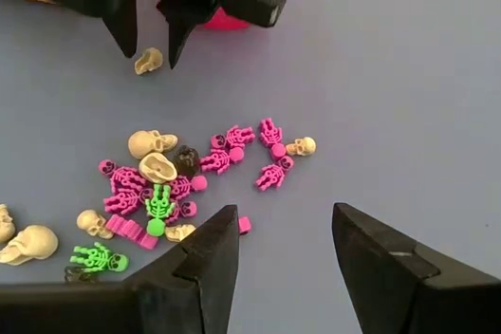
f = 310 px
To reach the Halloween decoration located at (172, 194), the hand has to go left.
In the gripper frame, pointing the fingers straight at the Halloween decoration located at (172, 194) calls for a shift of 70 mm to the left and 37 mm down.
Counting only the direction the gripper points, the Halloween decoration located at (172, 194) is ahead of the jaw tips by 102 mm.
